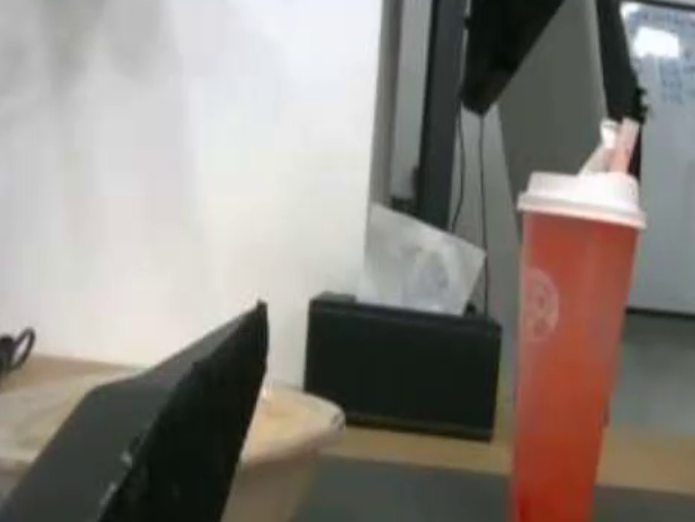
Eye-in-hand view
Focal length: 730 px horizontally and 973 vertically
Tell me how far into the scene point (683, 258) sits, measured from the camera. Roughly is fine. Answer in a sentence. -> The range from the camera to point (683, 258) is 2.7 m.
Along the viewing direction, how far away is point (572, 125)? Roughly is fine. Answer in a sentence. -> The range from the camera to point (572, 125) is 1.9 m.
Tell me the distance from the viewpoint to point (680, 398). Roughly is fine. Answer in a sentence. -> The camera's distance to point (680, 398) comes out to 2.7 m.
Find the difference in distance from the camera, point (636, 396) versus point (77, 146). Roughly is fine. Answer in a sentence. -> Taking point (77, 146) as the reference, point (636, 396) is farther away by 1.8 m.
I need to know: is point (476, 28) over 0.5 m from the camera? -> Yes
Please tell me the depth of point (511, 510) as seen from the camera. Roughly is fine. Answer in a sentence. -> From the lens, point (511, 510) is about 0.5 m away.
